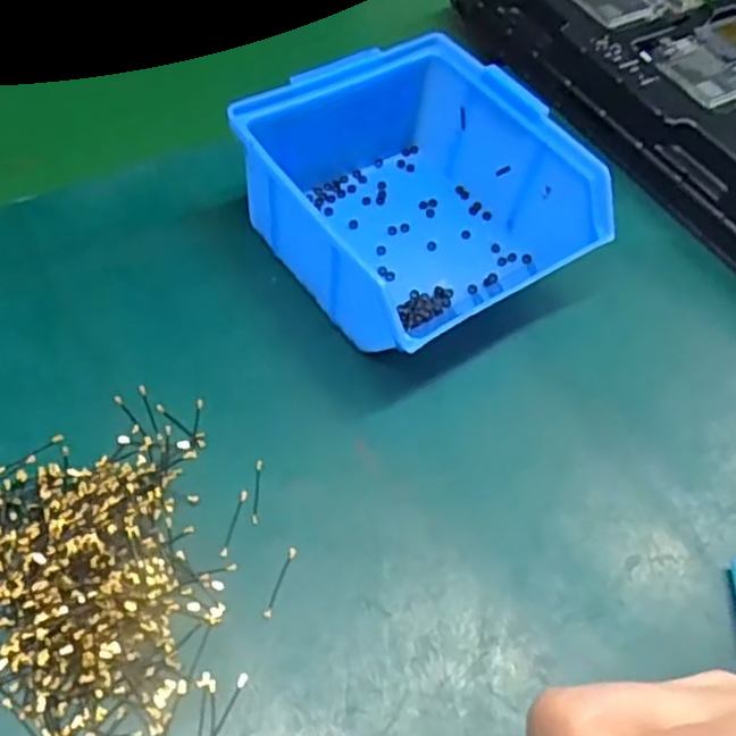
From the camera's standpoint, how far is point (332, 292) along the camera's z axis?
0.327 meters

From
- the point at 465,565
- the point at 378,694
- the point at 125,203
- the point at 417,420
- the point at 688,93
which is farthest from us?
the point at 688,93

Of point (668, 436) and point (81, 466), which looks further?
point (668, 436)

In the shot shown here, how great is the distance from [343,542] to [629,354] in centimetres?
17.1

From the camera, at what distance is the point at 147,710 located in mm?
245

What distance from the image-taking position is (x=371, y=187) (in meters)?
0.391

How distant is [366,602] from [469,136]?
0.233 metres

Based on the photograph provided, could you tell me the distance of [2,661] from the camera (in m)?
0.246

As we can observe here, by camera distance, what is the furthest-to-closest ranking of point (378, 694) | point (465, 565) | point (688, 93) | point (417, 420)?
1. point (688, 93)
2. point (417, 420)
3. point (465, 565)
4. point (378, 694)

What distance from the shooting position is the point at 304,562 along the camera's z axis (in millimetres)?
281

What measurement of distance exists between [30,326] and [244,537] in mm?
135

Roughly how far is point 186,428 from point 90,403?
4.1 centimetres

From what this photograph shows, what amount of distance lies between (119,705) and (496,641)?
0.130 meters

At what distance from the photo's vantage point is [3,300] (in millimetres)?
330

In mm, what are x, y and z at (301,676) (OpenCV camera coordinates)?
(-23, 105, 256)

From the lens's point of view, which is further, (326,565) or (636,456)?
(636,456)

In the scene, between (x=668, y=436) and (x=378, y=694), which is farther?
(x=668, y=436)

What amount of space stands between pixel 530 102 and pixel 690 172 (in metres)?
0.113

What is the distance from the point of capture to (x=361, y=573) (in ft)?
0.927

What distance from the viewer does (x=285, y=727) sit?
0.247 meters

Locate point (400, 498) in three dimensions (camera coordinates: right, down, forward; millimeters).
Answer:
(13, 52, 300)

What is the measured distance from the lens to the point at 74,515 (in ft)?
0.894

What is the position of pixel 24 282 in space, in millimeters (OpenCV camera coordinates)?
(-153, -38, 335)
